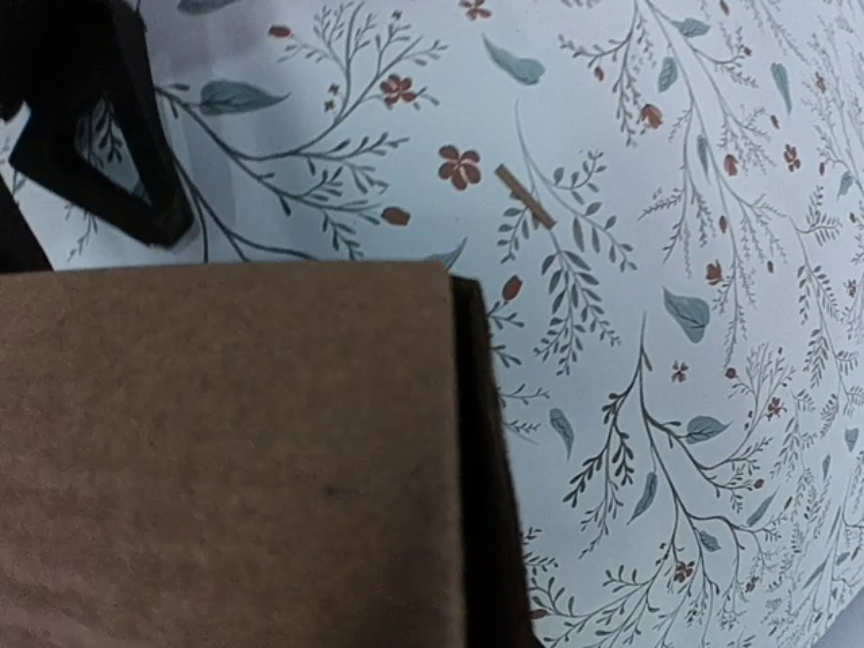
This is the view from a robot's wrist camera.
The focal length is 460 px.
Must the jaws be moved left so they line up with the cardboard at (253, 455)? yep
